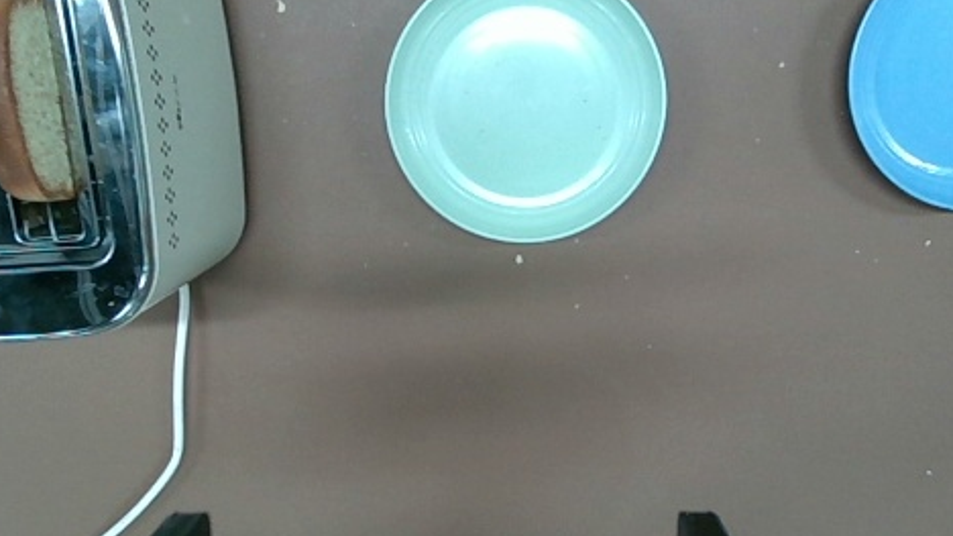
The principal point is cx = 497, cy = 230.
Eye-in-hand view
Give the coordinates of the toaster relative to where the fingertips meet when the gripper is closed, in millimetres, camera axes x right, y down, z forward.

(-179, -148, 283)

